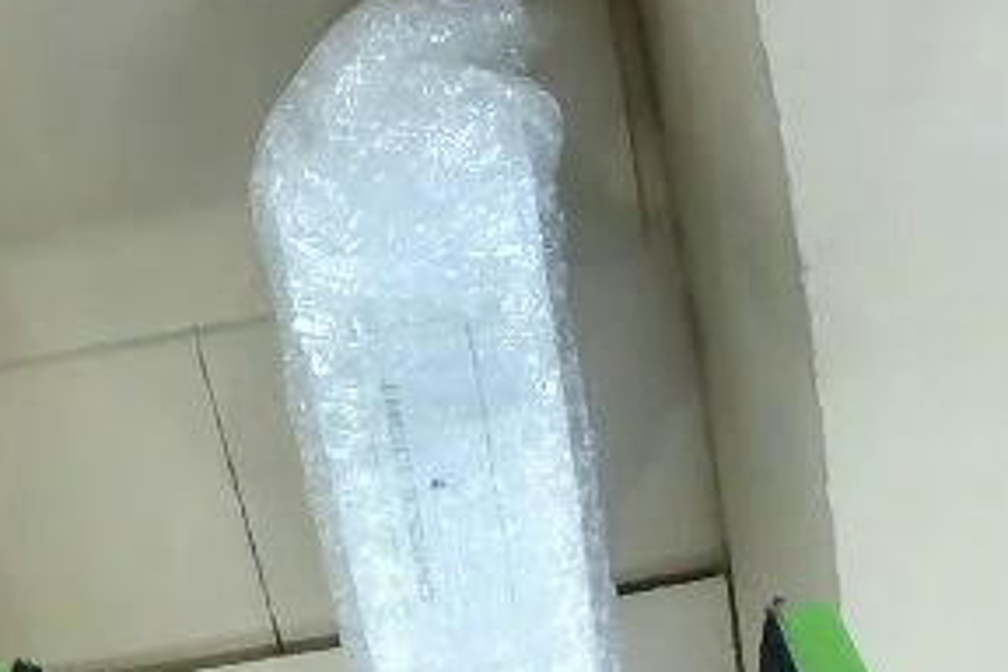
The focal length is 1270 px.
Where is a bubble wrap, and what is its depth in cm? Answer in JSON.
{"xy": [407, 155], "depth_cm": 21.8}
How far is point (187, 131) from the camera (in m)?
0.303
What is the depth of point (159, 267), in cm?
31.3
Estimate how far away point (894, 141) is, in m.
0.191
